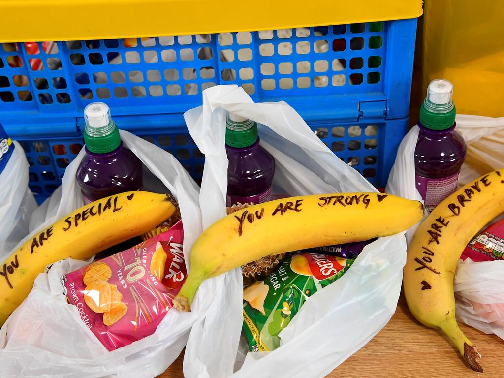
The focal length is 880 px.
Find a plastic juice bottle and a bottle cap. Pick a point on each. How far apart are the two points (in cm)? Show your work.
Plastic juice bottle: pixel (438, 145), depth ~ 81.8 cm
Bottle cap: pixel (438, 106), depth ~ 78.6 cm
Difference across the image ~ 3.4 cm
Depth difference = 81.8 - 78.6 = 3.2 cm
Straight-line distance = sqrt(difference across the image**2 + depth difference**2) = sqrt(3.4**2 + 3.2**2) = 4.7 cm
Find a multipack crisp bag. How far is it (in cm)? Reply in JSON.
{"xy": [129, 289], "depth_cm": 72.5}
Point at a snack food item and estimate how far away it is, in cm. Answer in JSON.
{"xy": [292, 231], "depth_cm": 74.0}
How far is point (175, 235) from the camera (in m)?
0.765
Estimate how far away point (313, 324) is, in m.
0.724
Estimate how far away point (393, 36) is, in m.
0.790
